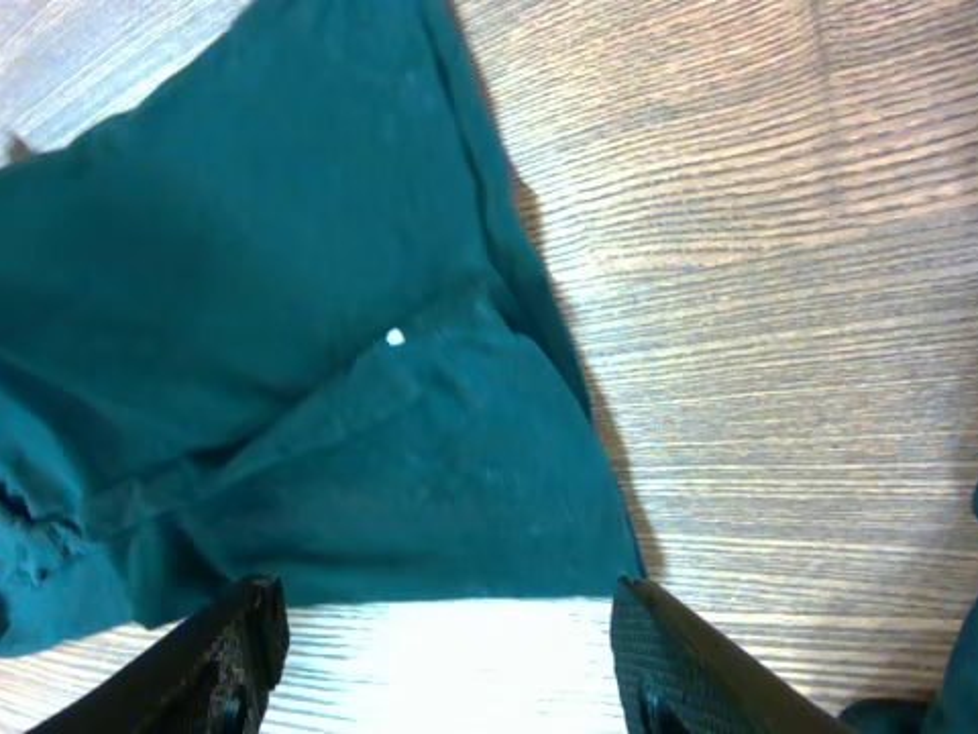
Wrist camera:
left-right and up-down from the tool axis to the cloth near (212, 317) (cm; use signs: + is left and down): (11.6, 4.1)
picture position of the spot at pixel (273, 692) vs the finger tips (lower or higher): lower
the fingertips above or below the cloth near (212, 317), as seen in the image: below
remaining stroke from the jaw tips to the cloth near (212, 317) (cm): 23.0
